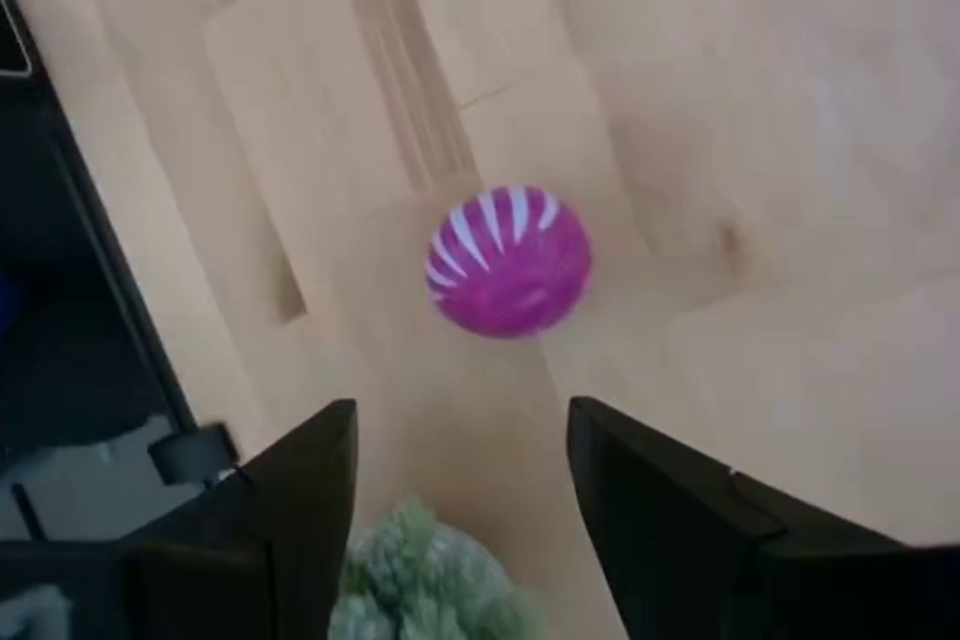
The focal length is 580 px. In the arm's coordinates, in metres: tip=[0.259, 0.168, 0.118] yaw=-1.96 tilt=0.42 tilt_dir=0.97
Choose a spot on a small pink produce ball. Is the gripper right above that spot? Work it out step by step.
Small pink produce ball: pixel (507, 265)
Going straight down, the gripper lands at: (545, 317)
Error right in the picture ≈ -0.010 m
Error up in the picture ≈ 0.017 m
Picture right, in the arm's axes = (cos(yaw), sin(yaw)) = (cos(-1.96), sin(-1.96)) = (-0.379, -0.925)
Picture up, in the arm's axes = (-sin(yaw), cos(yaw)) = (0.925, -0.379)
Move = error right × picture right + error up × picture up = -0.010 × (-0.379, -0.925) + 0.017 × (0.925, -0.379) = (0.020, 0.003) m
Goal = tip + move = (0.259, 0.168) + (0.020, 0.003) = (0.279, 0.171) m
Length of the move = √(0.020² + 0.003²) = 0.02022 m
Lined up (within 0.02 m)? 0.02022 ≥ 0.02, so no
